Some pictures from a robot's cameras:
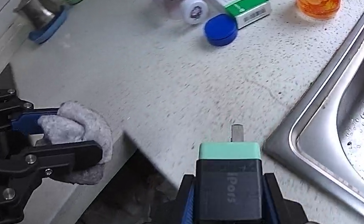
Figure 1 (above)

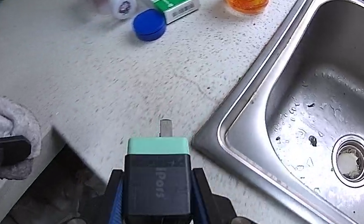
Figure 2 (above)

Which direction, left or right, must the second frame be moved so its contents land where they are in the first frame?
right
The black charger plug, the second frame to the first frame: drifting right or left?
right
